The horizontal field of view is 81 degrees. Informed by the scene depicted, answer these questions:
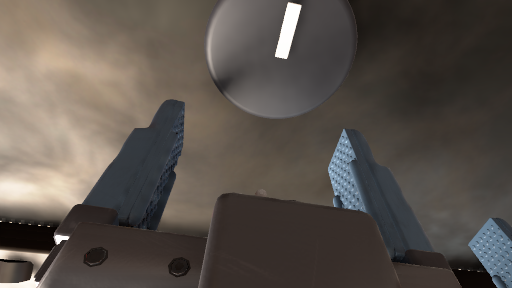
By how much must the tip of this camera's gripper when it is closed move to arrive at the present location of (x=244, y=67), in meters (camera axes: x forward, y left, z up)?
(-0.013, 0.008, 0.034)

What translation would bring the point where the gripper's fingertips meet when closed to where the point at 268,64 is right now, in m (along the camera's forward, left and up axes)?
(-0.013, -0.003, 0.035)

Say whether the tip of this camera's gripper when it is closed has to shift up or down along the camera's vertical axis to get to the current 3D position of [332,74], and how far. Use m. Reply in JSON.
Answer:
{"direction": "up", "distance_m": 0.031}

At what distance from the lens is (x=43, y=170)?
0.211 m

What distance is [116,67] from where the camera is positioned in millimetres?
170

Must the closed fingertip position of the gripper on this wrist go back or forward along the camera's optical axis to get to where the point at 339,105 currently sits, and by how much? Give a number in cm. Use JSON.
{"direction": "forward", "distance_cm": 3.0}

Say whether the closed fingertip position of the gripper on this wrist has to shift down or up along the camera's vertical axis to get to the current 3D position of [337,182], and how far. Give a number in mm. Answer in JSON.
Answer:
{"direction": "down", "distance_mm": 23}

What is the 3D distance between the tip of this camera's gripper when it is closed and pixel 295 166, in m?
0.065

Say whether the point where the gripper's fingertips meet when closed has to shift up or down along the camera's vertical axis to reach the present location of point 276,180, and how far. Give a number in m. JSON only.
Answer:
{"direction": "down", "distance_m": 0.031}

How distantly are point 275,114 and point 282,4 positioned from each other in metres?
0.054

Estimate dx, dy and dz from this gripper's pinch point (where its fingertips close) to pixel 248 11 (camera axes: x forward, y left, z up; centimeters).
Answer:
(-2.7, 0.6, 5.5)

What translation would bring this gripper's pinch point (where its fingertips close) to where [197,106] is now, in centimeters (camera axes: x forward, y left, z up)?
(2.7, 3.9, 2.0)

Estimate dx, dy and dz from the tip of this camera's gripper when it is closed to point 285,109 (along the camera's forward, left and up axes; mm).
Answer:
(1, -13, 15)

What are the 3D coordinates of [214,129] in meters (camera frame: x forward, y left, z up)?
(0.195, 0.027, 0.010)

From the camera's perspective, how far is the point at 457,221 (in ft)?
0.835

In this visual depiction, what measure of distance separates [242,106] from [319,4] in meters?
0.060

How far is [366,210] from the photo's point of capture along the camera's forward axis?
0.109 m

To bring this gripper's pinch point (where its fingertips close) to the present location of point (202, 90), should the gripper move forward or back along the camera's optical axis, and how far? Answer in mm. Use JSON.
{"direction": "forward", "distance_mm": 21}

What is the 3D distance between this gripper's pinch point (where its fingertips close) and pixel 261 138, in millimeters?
42

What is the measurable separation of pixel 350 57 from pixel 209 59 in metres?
0.068
